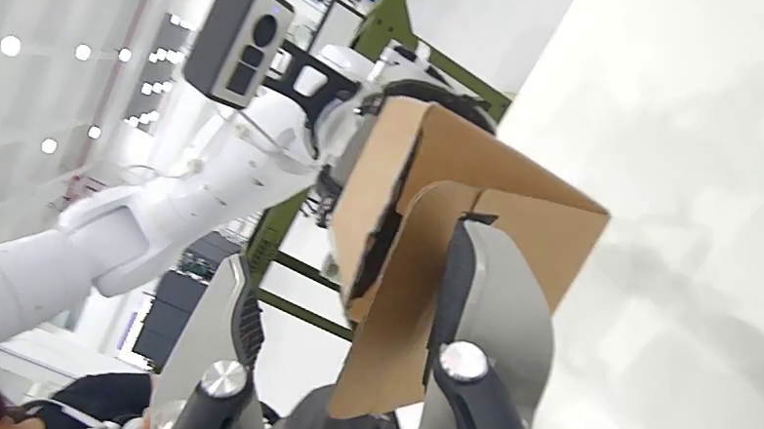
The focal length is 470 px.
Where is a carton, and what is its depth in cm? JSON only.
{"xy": [395, 284], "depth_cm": 14.6}
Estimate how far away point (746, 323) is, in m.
0.23
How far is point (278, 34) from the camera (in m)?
0.26
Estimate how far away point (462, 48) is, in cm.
281.2
